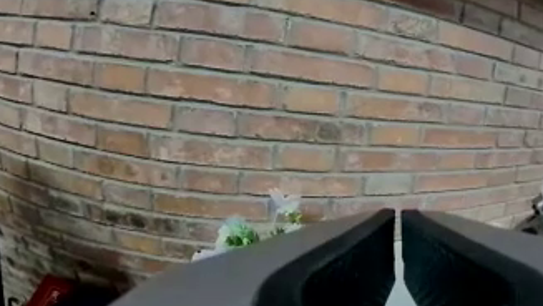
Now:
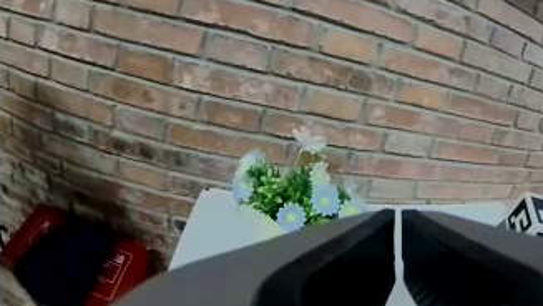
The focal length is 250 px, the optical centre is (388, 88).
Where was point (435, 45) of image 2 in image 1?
[400, 84]
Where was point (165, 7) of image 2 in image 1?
[132, 86]
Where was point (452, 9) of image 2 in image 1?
[412, 45]
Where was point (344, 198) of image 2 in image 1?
hidden
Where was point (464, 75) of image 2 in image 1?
[434, 108]
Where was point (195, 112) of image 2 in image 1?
[175, 181]
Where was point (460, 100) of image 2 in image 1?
[435, 133]
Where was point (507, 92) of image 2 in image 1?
[482, 115]
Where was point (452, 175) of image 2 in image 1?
[439, 205]
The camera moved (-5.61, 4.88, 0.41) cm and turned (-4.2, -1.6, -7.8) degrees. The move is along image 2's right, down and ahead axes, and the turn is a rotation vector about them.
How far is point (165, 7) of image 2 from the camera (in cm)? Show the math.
Match in image 1: (132, 86)
Lens distortion: too large to triangulate
Depth by eye ≈ 33.2 cm
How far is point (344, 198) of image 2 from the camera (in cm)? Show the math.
Match in image 1: hidden, so can't triangulate
Depth by eye ≈ 32.9 cm
